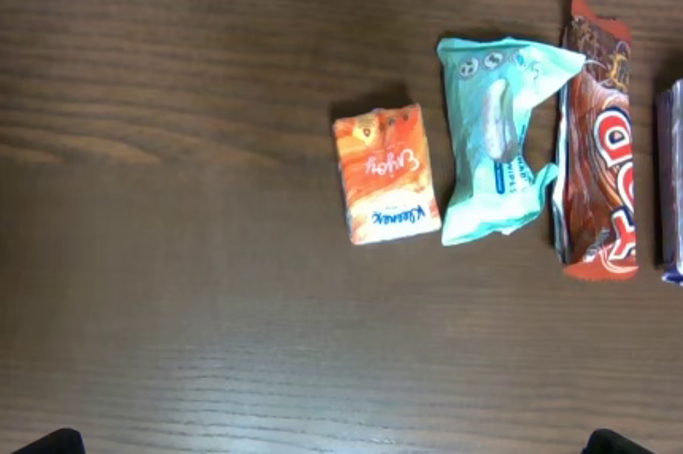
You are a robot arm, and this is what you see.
Prompt: Does nudging the small orange packet seen at x=378, y=135 toward the right edge of the picture mean closing in on the teal wrapper sideways?
Response: yes

Prompt: For someone standing behind the camera and facing the same way, is the small orange packet seen at x=378, y=135 to their right or left of the teal wrapper?
Response: left

